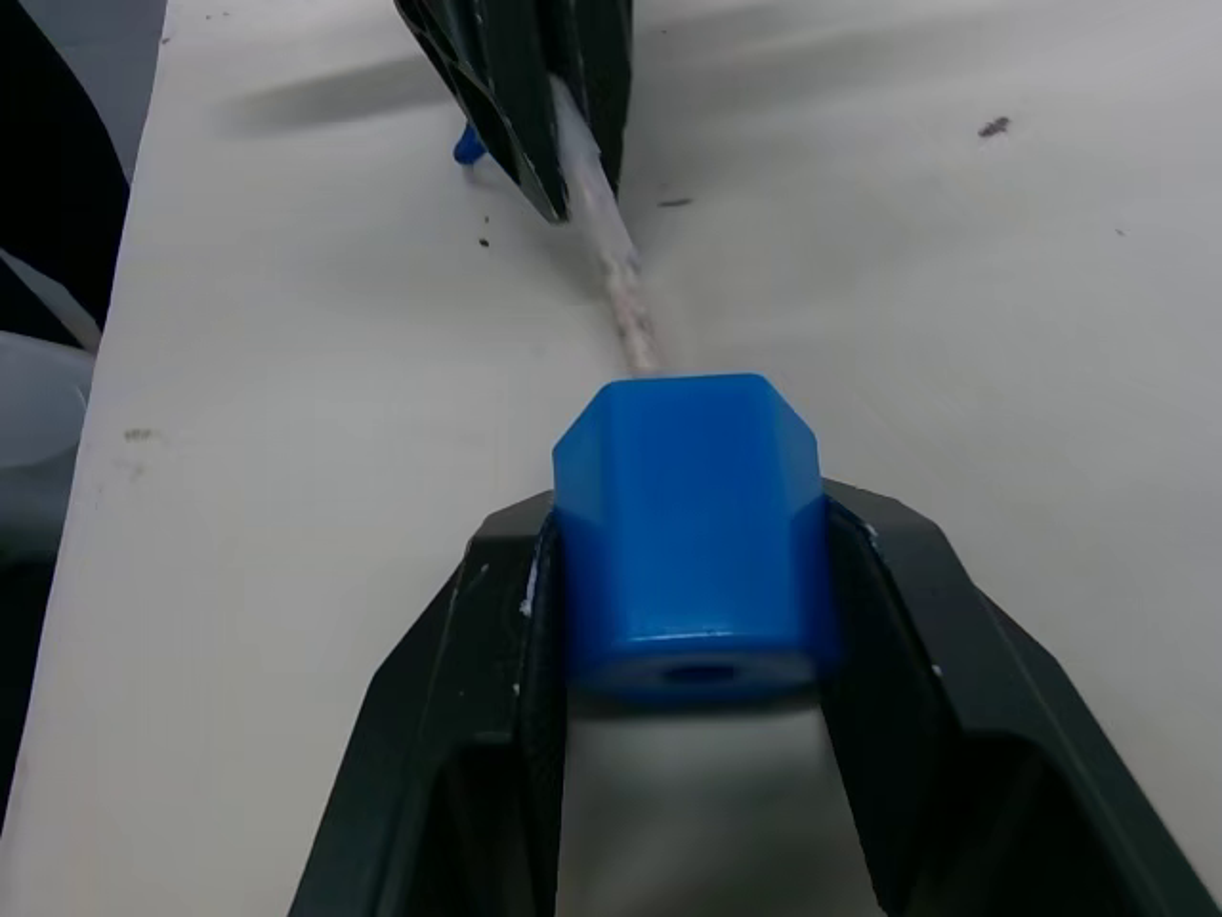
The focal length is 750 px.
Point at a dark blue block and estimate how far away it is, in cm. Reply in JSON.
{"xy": [690, 486], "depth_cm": 7.5}
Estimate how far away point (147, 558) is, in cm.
10.4
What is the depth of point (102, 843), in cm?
8.6
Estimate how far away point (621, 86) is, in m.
0.105
